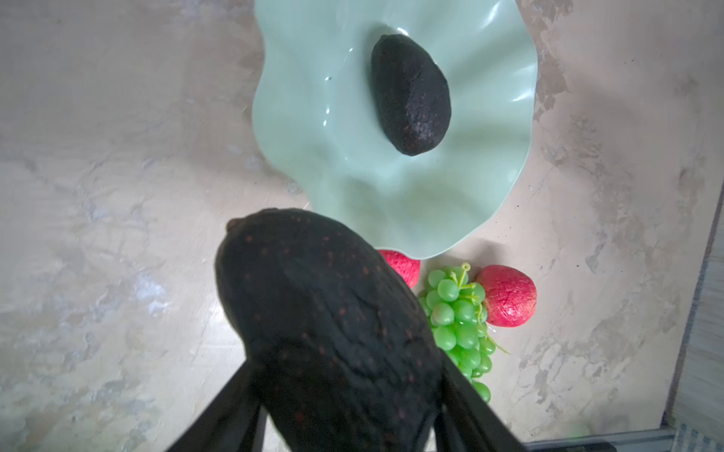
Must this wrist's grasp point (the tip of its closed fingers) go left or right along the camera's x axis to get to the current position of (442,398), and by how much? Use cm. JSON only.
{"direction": "right", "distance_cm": 3.0}

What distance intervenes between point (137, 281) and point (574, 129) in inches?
19.43

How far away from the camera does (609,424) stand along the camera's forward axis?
0.412 metres

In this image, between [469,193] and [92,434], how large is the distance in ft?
1.140

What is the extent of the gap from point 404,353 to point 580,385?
48.6 centimetres

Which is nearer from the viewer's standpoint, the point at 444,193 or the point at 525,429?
the point at 444,193

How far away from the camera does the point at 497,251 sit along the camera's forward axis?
0.303 metres

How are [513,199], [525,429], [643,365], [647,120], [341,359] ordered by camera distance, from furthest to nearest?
[643,365]
[647,120]
[525,429]
[513,199]
[341,359]

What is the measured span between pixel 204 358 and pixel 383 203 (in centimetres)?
19.3

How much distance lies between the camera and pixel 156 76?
0.182 metres

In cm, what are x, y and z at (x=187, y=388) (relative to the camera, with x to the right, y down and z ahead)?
(-13.3, 13.0, 20.8)

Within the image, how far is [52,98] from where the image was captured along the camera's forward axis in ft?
0.544

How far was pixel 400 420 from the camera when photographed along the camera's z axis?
0.232 ft

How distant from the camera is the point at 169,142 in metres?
0.189

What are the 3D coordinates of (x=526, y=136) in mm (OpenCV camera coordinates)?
(150, -65, 214)

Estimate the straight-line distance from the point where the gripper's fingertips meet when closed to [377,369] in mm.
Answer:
25

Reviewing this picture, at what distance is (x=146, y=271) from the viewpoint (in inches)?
7.54

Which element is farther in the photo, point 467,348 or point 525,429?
point 525,429

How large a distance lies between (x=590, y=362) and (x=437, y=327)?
1.115 ft

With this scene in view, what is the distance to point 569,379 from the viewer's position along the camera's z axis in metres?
0.369

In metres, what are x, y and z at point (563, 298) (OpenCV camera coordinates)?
(0.295, 0.102, 0.348)

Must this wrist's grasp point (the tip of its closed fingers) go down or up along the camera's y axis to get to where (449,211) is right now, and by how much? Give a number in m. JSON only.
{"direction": "up", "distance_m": 0.057}

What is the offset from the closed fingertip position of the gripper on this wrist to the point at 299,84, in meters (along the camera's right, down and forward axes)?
(-0.035, -0.140, 0.086)

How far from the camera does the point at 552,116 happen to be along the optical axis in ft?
1.021

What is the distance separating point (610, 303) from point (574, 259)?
4.57 inches

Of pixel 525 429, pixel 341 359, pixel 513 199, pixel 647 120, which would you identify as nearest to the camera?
pixel 341 359

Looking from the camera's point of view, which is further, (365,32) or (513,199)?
(513,199)
